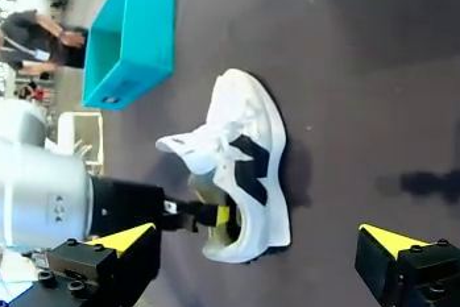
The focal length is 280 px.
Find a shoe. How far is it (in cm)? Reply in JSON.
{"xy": [235, 150], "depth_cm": 36.7}
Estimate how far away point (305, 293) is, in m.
0.37
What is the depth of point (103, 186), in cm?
22.9
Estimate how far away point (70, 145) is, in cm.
202.1
